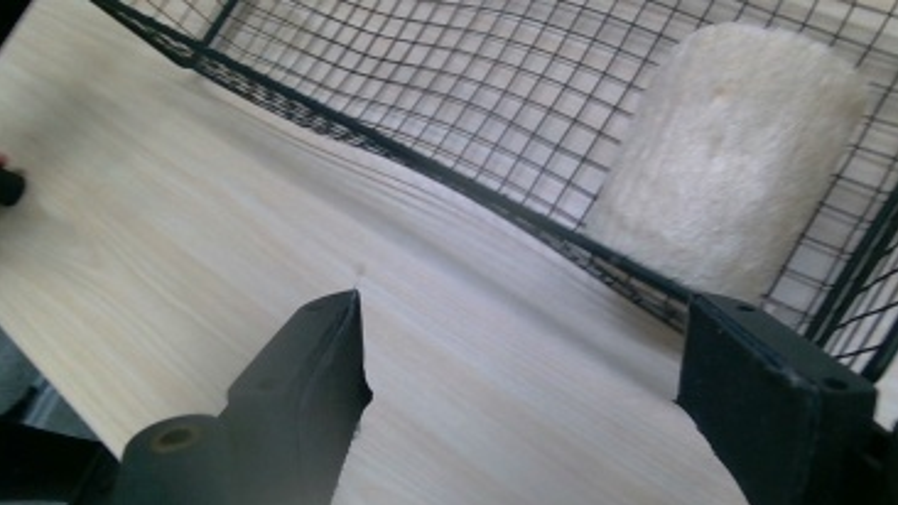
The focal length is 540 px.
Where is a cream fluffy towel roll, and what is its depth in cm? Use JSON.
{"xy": [749, 116], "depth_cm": 15.0}
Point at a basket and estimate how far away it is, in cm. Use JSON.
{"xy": [484, 91], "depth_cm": 25.5}
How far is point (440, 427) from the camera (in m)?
0.224
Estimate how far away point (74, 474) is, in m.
0.496
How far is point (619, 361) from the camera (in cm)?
20.6
